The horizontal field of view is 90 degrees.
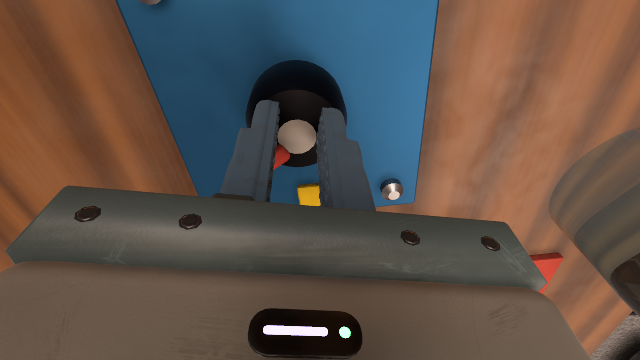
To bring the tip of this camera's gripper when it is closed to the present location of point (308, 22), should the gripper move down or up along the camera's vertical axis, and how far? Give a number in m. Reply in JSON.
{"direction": "up", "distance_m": 0.052}

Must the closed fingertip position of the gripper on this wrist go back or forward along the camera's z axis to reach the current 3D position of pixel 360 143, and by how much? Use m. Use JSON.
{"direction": "forward", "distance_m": 0.049}

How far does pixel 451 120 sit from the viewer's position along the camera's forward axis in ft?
0.699

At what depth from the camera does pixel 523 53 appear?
189 mm

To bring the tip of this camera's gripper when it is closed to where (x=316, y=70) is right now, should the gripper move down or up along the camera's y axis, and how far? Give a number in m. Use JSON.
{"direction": "up", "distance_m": 0.029}

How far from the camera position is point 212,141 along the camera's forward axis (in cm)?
20.3

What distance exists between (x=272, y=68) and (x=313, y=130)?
0.043 meters

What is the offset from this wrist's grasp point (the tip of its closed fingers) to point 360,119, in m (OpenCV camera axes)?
(0.036, -0.009, 0.039)

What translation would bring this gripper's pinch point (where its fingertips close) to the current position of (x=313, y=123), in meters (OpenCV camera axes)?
(0.007, 0.000, 0.002)

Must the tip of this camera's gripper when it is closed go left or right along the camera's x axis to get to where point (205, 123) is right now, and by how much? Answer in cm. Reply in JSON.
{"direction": "left", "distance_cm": 5.9}

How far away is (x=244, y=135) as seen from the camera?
12.4 cm

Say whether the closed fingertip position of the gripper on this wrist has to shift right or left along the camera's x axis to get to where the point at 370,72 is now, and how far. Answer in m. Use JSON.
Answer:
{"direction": "right", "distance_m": 0.040}

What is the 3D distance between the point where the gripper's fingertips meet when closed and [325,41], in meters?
0.048

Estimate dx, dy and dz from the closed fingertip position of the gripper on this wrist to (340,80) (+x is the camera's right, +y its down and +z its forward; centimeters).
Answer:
(2.3, -2.8, 2.3)

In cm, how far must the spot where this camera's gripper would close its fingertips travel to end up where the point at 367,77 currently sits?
5.3

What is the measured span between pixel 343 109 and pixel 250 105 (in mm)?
49

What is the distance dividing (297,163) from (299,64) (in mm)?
53

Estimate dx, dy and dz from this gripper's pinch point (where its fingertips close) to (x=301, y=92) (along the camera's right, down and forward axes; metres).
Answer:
(0.002, -0.013, -0.006)

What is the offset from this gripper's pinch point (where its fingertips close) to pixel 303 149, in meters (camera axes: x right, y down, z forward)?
(0.002, 0.013, 0.007)

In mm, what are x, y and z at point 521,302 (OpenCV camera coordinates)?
(41, 25, 65)
